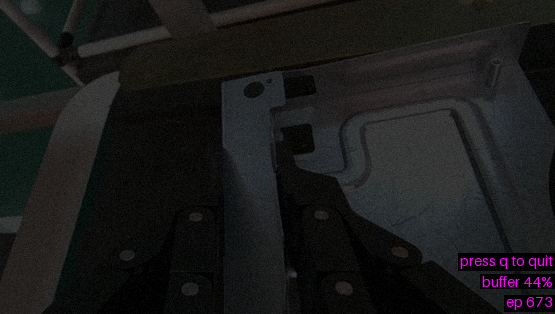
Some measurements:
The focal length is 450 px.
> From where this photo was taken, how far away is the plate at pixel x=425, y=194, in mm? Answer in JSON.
{"value_mm": 181}
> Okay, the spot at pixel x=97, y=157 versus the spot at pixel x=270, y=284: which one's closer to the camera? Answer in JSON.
{"value": "spot at pixel x=270, y=284"}
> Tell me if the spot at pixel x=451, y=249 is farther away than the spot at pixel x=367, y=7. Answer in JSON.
{"value": false}
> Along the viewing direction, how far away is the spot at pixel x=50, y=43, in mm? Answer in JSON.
{"value_mm": 928}
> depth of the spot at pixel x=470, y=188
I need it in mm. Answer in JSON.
{"value_mm": 180}
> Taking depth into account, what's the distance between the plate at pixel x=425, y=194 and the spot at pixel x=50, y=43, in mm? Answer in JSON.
{"value_mm": 962}
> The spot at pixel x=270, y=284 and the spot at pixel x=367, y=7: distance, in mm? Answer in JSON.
{"value_mm": 210}
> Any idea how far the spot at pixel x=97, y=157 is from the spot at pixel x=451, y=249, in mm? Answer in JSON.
{"value_mm": 222}
